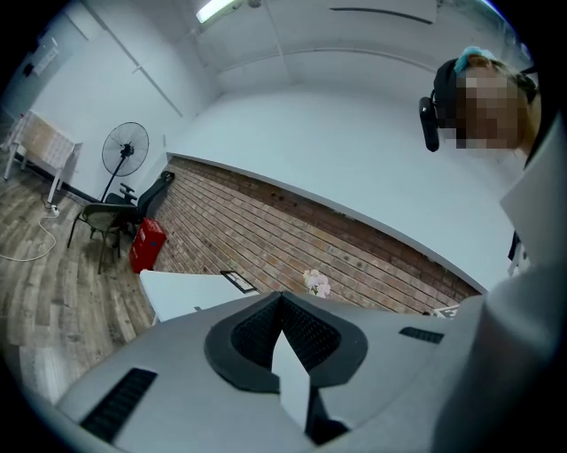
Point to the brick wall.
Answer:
(267, 237)

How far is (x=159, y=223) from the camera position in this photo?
1.364 m

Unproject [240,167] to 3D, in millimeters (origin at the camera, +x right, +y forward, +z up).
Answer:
(-330, 1014, 483)

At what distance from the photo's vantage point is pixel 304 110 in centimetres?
107.9

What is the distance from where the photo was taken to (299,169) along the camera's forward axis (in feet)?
2.802

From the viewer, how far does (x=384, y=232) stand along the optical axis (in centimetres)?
67.3

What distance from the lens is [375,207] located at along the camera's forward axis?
65.1 centimetres

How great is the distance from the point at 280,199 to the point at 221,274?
0.652m

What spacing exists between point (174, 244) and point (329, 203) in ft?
4.812

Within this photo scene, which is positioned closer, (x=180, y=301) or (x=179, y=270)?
(x=180, y=301)

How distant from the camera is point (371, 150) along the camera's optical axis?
2.487 feet

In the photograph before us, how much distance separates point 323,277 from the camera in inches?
24.49

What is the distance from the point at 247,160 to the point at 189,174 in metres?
1.040

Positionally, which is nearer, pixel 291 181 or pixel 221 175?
pixel 291 181

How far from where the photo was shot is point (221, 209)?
111.4cm

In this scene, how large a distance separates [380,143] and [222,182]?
139.5cm

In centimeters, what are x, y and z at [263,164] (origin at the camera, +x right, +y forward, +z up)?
(-13.3, 95.7, 47.7)

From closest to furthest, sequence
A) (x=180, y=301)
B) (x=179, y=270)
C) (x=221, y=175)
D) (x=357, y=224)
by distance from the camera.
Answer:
1. (x=180, y=301)
2. (x=357, y=224)
3. (x=179, y=270)
4. (x=221, y=175)
